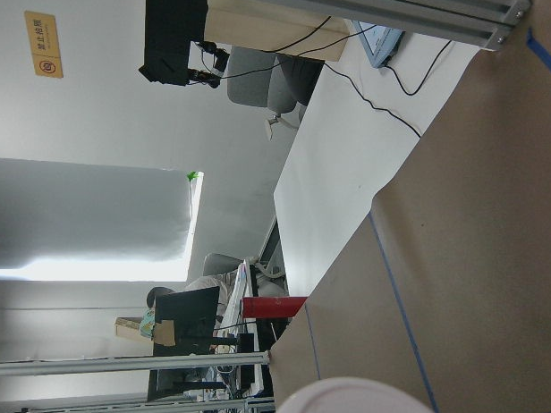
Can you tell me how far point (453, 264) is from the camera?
22.11 inches

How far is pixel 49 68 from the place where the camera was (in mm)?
2513

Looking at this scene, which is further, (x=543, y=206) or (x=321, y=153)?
(x=321, y=153)

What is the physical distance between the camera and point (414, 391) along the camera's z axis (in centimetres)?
63.1

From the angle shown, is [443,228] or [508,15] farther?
[443,228]

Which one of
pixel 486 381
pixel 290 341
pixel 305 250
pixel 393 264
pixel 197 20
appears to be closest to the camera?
pixel 486 381

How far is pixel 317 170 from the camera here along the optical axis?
4.332 ft

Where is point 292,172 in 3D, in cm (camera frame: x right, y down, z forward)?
(6.3, -12.7, 156.3)

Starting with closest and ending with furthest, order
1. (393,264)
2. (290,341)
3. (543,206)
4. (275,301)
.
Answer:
(543,206) → (393,264) → (290,341) → (275,301)

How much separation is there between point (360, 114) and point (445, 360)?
2.183 ft

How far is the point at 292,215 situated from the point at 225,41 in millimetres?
668

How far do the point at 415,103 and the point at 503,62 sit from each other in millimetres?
348

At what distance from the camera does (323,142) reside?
1.29 metres

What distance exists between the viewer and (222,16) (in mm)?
1068

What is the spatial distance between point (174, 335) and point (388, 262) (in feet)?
5.57

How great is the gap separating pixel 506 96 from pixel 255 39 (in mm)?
789

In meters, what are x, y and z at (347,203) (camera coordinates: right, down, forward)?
(0.193, -0.008, 1.108)

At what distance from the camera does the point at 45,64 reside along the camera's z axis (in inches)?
97.99

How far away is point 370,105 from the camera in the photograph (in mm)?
1015

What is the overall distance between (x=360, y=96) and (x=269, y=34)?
11.98 inches

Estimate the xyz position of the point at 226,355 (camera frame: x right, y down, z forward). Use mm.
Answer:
(-154, 472, 1313)

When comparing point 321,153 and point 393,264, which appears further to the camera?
point 321,153

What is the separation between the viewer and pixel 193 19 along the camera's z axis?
3.497ft
